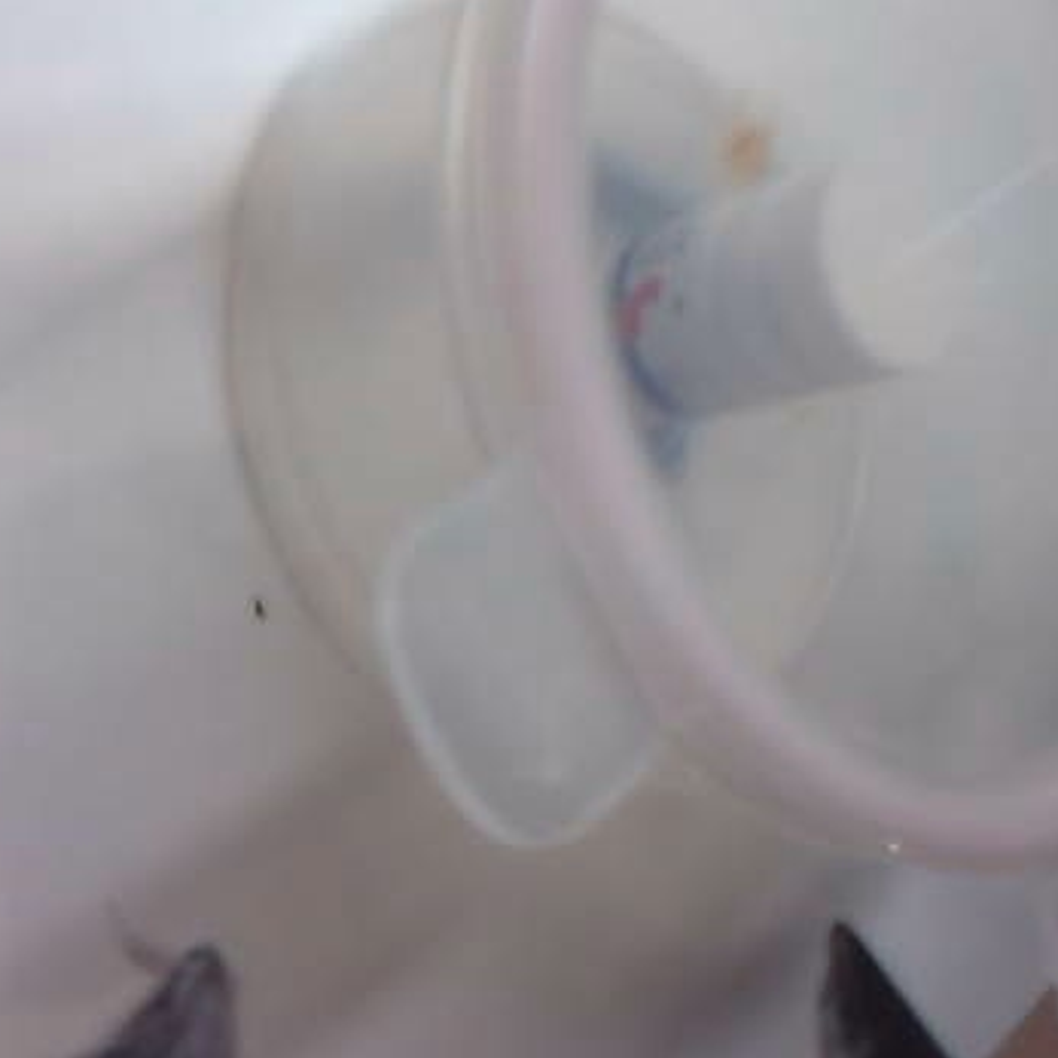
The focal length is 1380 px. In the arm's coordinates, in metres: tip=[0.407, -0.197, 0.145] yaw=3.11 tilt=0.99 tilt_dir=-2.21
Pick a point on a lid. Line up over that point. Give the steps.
Lid: at (867, 413)
Going straight down, the gripper lands at: (15, 883)
Gap right in the picture ≈ 0.162 m
Gap up in the picture ≈ 0.092 m
Picture right, in the arm's axes = (cos(yaw), sin(yaw)) = (cos(3.11), sin(3.11)) = (-1.000, 0.032)
Picture up, in the arm's axes = (-sin(yaw), cos(yaw)) = (-0.032, -1.000)
Move = gap right · picture right + gap up · picture up = 0.162 · (-1.000, 0.032) + 0.092 · (-0.032, -1.000) = (-0.165, -0.087) m
New position = tip + move = (0.407, -0.197) + (-0.165, -0.087) = (0.242, -0.284) m
Distance to move = √((-0.165)² + (-0.087)²) = 0.187 m
Lined up before moving (within 0.02 m)? 0.187 ≥ 0.02, so no
